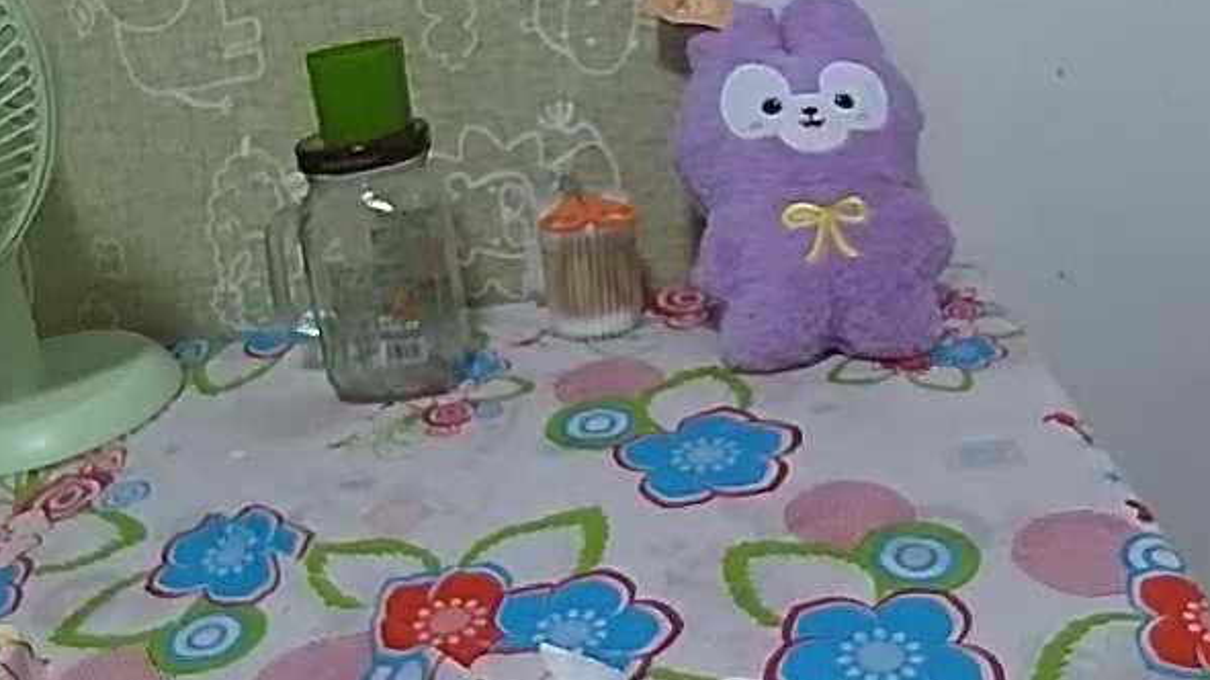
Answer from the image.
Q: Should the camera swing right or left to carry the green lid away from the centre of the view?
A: Right.
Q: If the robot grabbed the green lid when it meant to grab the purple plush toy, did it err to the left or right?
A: Left.
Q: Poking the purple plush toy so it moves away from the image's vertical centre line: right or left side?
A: Left.
